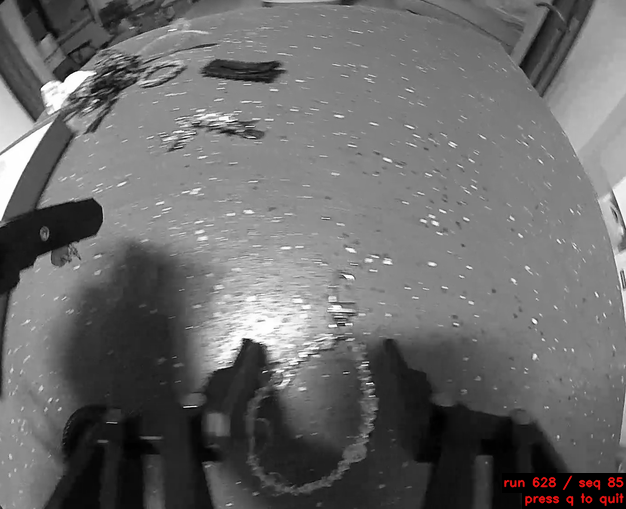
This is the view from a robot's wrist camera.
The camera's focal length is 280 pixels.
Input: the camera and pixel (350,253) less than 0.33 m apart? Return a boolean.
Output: True
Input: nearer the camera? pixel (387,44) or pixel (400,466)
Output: Pixel (400,466)
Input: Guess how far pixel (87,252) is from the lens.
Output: 0.149 m
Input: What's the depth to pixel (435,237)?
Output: 0.148 m
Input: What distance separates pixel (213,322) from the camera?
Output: 0.131 m
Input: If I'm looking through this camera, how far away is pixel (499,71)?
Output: 0.241 m
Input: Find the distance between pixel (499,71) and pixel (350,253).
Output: 0.338 m
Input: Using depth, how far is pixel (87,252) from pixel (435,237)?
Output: 0.226 m
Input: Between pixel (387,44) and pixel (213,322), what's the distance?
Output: 0.327 m
